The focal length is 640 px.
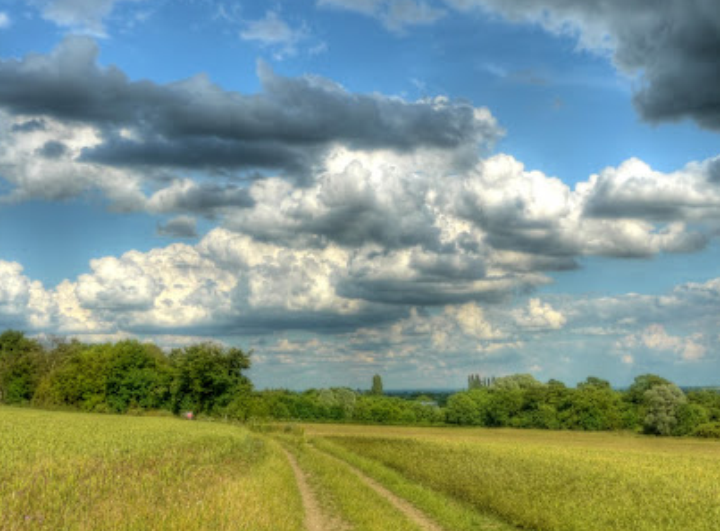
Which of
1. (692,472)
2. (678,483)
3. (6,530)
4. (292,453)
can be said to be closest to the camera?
(6,530)

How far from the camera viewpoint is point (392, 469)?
36327 millimetres

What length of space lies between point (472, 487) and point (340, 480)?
6.30 m

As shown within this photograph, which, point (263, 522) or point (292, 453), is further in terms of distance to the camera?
point (292, 453)

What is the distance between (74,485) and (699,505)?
17056 mm

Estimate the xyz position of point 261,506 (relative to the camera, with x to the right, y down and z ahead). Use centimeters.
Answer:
(-269, 679, 1817)

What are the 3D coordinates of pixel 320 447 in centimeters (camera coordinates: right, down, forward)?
(-306, 1502, 5268)

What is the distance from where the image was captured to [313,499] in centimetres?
2372

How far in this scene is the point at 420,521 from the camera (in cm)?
1978

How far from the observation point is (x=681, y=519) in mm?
16307

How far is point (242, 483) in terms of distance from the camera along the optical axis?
21.9 m

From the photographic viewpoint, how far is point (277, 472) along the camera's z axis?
95.8 ft

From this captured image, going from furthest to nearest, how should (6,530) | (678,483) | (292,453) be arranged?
(292,453)
(678,483)
(6,530)

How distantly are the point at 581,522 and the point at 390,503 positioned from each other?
25.2ft

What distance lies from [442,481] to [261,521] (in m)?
13.4

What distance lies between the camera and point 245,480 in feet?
76.2

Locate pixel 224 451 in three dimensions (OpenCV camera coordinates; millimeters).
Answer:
(-6836, 9616, 33528)

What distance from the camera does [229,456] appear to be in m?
32.4

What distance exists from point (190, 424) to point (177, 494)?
43.2 metres

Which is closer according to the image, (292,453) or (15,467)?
(15,467)

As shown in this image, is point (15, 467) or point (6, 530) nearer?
point (6, 530)

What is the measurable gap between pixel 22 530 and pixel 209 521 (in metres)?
4.67

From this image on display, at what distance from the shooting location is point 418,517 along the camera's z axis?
20452 millimetres
